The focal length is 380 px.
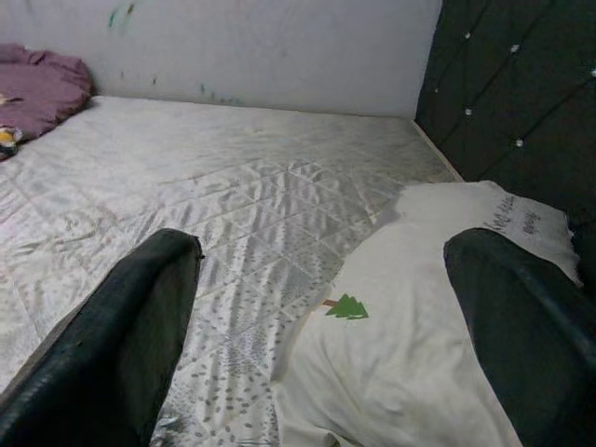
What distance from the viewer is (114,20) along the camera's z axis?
1.313 metres

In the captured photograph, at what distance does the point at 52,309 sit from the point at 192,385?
25.2cm

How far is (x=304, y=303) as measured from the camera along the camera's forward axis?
606mm

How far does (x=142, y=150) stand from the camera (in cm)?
104.3

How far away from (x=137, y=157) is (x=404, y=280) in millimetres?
816

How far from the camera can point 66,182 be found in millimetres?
873

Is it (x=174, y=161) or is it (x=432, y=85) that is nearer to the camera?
(x=174, y=161)

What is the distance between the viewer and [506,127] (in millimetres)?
859

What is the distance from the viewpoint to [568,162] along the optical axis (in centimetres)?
67.5

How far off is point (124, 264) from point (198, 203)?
2.556 feet

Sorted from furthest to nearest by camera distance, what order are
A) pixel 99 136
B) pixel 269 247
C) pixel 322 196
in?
pixel 99 136
pixel 322 196
pixel 269 247

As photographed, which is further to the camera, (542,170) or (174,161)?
(174,161)

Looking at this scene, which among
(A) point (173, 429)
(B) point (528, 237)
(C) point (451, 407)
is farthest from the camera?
(B) point (528, 237)

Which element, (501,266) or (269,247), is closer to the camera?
(501,266)

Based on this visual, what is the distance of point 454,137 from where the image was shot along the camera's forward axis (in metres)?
1.103

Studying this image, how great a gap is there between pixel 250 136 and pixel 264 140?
0.161ft

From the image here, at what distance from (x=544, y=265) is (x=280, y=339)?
49.6 centimetres

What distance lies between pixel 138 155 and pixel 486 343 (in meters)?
1.054

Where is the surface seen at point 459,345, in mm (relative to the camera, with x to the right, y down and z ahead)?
(162, 125, 377)

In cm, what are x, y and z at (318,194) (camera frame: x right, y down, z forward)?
(5.2, -6.0, 91.4)

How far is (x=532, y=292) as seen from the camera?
7.1 centimetres

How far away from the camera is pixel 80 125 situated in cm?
116.4

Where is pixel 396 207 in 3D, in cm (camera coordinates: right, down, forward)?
(17.4, -2.1, 66.4)
